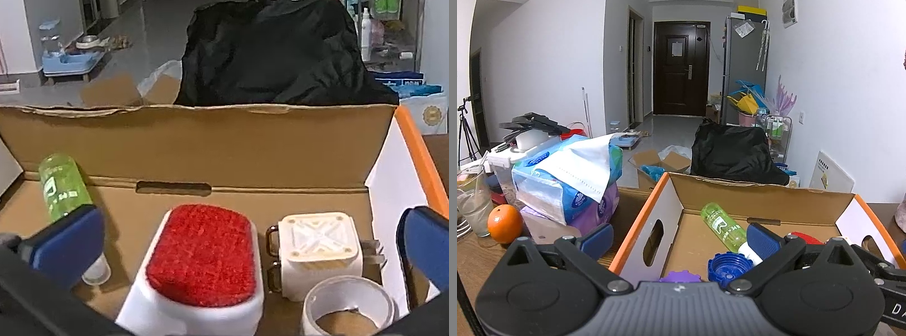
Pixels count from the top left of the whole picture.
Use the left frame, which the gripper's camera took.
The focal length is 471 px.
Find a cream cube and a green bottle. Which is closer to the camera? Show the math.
Cream cube: pixel (317, 250), depth ≈ 23.0 cm
Green bottle: pixel (62, 185), depth ≈ 29.1 cm
Comparison: 23.0 < 29.1
Answer: cream cube
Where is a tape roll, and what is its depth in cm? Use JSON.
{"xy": [346, 303], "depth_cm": 22.0}
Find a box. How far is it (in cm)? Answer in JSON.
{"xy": [414, 142], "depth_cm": 25.3}
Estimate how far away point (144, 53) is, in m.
2.94
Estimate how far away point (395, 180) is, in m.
0.27
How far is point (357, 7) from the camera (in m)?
1.78
